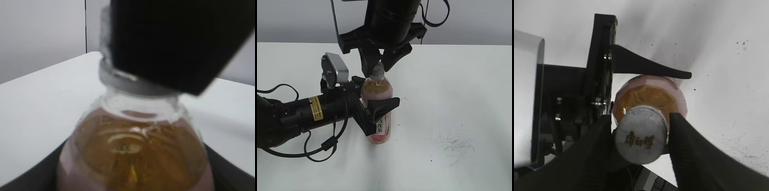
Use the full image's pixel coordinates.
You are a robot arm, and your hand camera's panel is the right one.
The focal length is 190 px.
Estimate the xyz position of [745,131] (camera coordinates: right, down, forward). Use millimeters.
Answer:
(165, 70, 317)

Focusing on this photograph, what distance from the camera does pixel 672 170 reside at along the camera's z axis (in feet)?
1.125

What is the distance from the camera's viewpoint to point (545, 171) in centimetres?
6.5

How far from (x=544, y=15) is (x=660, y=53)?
20.2cm

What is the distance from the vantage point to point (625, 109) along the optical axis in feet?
0.500

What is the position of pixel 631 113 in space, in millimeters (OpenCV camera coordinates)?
(-6, 15, 112)

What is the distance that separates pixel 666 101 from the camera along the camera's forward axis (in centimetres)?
15.1

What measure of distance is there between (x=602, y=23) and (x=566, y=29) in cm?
18.6

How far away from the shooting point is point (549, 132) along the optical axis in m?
0.159

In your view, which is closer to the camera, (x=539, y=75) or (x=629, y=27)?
(x=539, y=75)

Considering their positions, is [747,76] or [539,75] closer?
[539,75]

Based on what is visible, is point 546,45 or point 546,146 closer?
point 546,146

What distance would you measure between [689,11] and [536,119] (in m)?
0.269

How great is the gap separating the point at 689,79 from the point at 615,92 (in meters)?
0.127

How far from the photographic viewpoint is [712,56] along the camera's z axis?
0.306 m

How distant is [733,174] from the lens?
6.3cm

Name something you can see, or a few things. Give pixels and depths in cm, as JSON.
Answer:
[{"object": "cap", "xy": [640, 139], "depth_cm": 10.7}]

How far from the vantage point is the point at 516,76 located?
9.3cm
